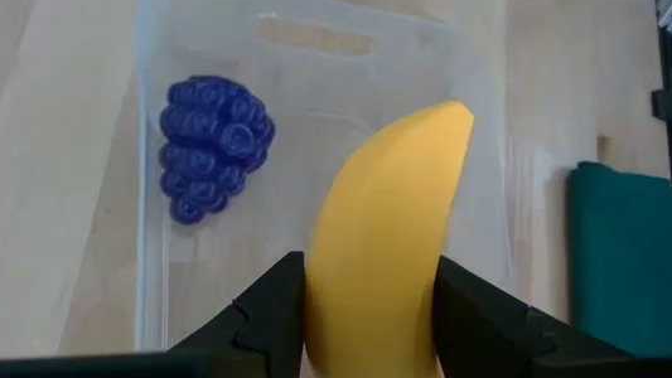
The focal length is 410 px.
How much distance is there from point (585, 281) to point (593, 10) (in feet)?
0.798

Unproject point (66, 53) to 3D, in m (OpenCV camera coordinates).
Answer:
(-0.126, -0.063, 0.192)

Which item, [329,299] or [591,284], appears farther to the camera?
[591,284]

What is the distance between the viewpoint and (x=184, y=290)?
18.8 centimetres

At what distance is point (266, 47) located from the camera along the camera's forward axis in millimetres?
232

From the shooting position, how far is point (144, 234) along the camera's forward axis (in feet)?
0.613

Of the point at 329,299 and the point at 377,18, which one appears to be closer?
the point at 329,299

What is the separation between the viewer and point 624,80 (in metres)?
0.357

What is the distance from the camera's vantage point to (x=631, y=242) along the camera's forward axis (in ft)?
0.955

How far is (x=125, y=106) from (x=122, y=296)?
0.294 ft

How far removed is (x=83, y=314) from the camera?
0.171 m

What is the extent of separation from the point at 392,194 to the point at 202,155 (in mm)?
99

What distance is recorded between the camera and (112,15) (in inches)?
8.03

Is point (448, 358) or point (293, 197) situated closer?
point (448, 358)

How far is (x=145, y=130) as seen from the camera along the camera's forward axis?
0.649 feet

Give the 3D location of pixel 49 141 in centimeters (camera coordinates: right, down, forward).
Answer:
(-12.8, -2.1, 18.1)

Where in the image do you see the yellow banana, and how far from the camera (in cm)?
(386, 277), 8.1 cm

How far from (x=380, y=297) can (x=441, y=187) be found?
2.7 cm
